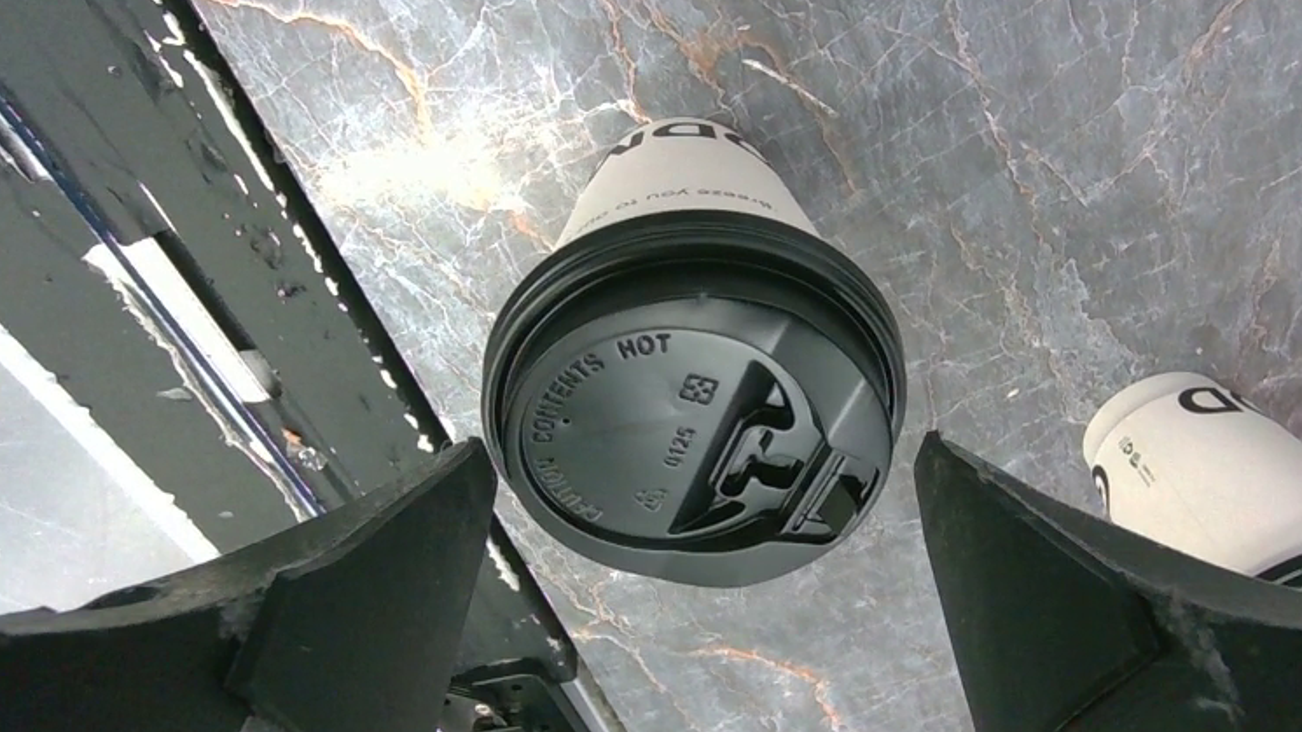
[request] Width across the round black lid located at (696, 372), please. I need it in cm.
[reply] 8.4 cm, roughly.
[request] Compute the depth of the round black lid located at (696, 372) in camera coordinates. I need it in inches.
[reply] Maybe 5.5 in.
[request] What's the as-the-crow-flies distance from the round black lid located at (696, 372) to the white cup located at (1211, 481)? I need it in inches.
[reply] It comes to 8.3 in.
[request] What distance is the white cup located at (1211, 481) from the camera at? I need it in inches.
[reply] Its depth is about 10.0 in.
